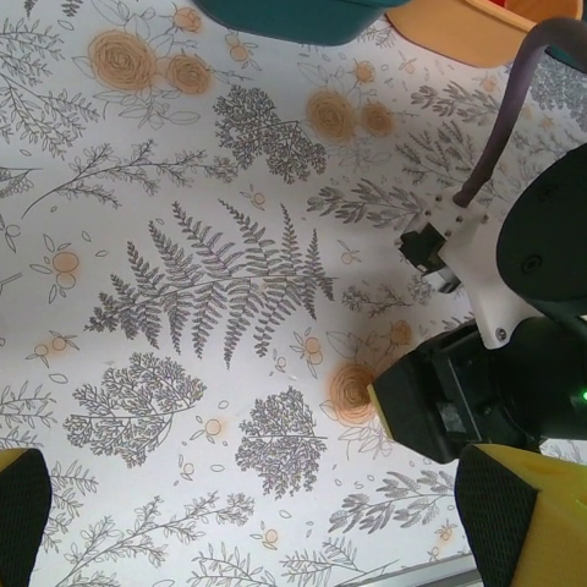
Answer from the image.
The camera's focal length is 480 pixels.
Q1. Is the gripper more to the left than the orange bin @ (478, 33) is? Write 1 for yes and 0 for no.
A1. 1

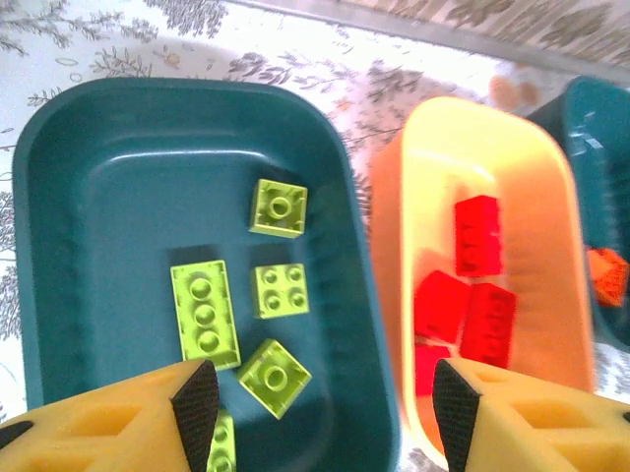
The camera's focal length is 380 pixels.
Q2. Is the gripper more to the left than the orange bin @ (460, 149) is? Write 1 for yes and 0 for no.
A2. 1

